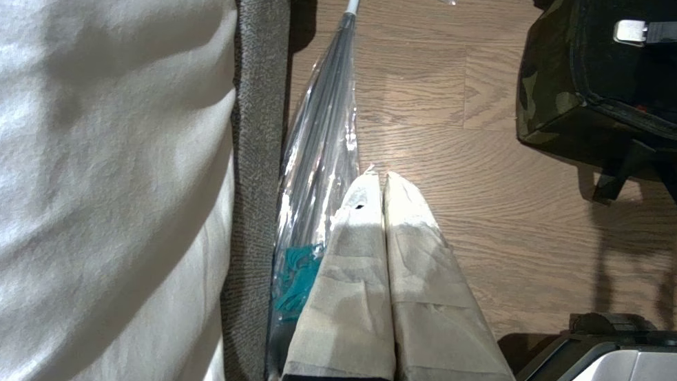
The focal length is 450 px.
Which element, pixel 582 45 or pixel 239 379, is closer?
pixel 239 379

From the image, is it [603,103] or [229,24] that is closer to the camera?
[229,24]

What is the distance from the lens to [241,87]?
1.212 feet

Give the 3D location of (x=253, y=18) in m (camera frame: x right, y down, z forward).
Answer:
(-0.074, -0.147, 0.390)

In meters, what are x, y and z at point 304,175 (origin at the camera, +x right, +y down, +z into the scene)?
(-0.050, -0.021, 0.632)

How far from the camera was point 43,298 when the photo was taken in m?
0.15

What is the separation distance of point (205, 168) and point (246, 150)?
0.11m

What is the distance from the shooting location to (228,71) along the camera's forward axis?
0.33 m

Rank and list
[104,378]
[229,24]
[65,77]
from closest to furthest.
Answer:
[65,77], [104,378], [229,24]

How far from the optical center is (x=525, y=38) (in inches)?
27.37

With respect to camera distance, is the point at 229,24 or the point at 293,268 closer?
the point at 229,24

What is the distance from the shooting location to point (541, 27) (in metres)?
0.64

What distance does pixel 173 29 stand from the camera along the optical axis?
0.760 ft

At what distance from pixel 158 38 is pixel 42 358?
14.9 cm

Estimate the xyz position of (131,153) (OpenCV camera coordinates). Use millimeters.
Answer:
(-94, -16, 203)

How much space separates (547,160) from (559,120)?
11.0cm

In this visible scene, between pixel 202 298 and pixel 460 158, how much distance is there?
49.7 cm

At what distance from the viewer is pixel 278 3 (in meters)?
0.49

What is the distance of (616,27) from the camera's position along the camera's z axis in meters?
0.54

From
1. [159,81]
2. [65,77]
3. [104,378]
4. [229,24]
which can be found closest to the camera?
[65,77]

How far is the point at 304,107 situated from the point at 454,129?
0.744ft

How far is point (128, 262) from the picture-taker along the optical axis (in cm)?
19.4

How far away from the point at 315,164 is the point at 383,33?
24.0cm
